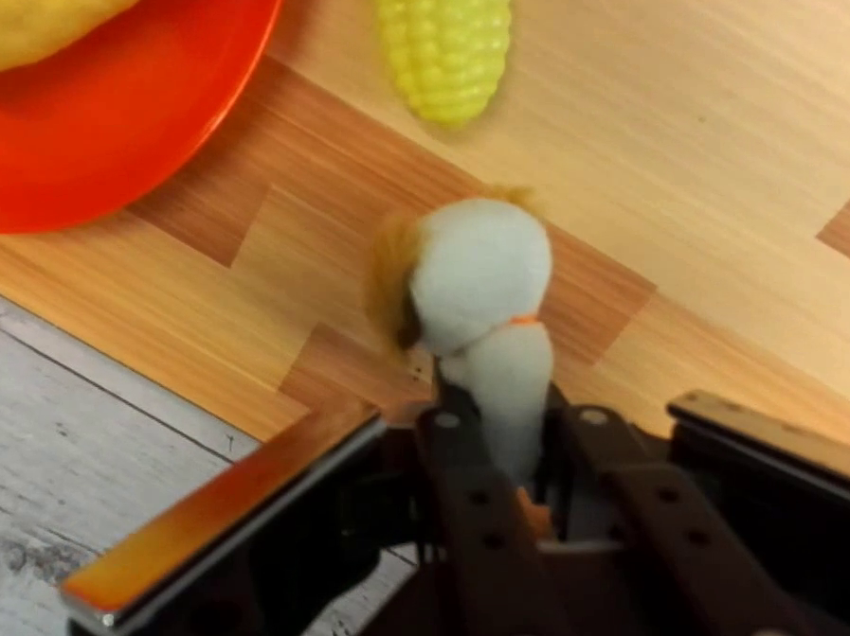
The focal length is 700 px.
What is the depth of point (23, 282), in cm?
22.6
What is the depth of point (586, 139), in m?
0.180
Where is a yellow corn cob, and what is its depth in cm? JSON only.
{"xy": [441, 9], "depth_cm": 16.1}
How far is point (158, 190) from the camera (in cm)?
20.7
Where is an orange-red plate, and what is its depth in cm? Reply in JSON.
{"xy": [87, 123], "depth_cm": 19.9}
